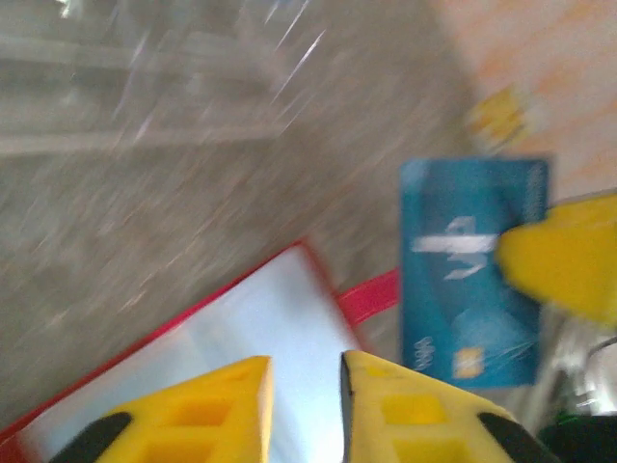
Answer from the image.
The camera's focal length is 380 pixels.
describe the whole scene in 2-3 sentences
Yellow gripper fingers come in from the bottom edge over a grey-brown surface, with a flat white item edged in red just beyond them. On the right is a blue card with a chip, overlapped by another yellow piece, and a clear plastic-looking object sits at the upper left. The image is fairly blurry, with a pale orange patterned area in the top right corner.
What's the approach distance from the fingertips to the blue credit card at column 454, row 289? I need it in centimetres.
4.5 cm
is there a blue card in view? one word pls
Yes
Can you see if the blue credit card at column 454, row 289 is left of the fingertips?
No
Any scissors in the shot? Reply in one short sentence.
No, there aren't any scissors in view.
